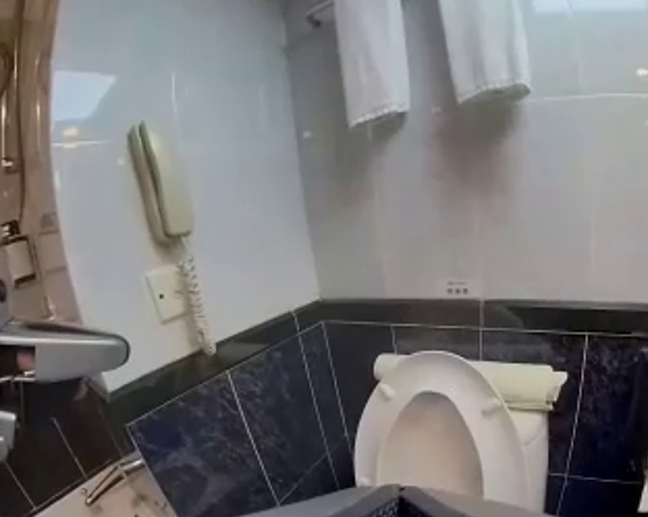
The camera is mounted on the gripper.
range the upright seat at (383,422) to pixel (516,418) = 27.3 cm
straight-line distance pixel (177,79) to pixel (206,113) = 9.0 cm
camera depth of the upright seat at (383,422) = 56.7 cm
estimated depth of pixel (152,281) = 55.8 cm
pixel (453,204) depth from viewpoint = 63.3 cm
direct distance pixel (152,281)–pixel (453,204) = 60.2 cm
